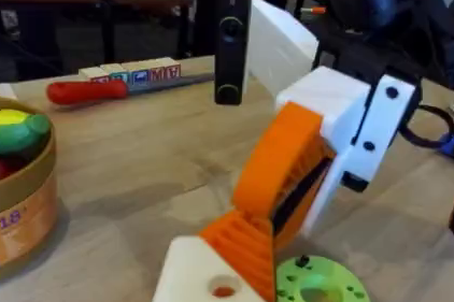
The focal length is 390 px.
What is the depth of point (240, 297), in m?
0.105
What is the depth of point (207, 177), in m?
0.461
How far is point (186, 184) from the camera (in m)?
0.444
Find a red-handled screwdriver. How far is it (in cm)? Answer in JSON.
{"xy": [67, 92], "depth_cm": 50.3}
